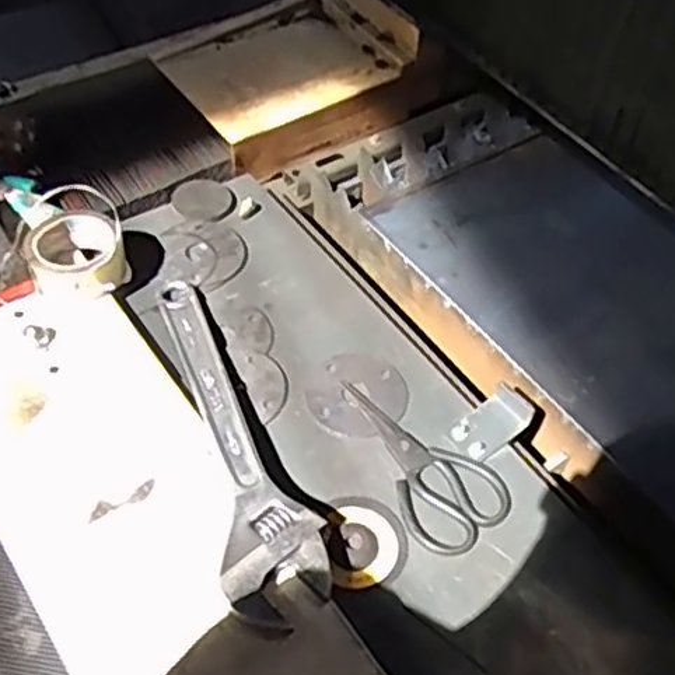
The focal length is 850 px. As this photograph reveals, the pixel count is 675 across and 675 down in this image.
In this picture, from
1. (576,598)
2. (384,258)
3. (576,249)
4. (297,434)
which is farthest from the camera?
(384,258)

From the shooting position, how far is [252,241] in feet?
3.42

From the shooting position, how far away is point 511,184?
106.9 centimetres

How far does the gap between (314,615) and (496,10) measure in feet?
2.44

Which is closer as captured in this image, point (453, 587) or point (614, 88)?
point (453, 587)

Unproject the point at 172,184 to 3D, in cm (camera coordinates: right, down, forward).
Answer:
(-21.0, -19.7, 110.4)

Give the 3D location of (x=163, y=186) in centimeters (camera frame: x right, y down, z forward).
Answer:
(-22.3, -19.3, 110.3)

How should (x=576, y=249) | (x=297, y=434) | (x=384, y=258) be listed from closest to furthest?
(x=297, y=434), (x=576, y=249), (x=384, y=258)

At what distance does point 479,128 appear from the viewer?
1223 mm

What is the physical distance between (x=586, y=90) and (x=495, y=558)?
536 millimetres

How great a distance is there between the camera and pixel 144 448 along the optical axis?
2.695 ft

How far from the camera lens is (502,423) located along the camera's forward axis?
0.89 meters

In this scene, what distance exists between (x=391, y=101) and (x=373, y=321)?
1.368 feet

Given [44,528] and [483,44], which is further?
[483,44]

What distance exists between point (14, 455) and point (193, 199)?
16.13 inches

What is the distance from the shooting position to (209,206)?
1.08 meters

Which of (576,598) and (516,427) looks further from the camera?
(516,427)

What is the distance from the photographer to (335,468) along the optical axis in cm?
85.9

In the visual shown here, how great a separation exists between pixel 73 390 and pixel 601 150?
653 millimetres

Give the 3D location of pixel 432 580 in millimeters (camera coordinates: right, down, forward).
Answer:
(88, 225, 779)

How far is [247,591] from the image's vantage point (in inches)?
28.42

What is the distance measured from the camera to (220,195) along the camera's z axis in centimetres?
109.2

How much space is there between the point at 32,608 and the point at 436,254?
1.872ft
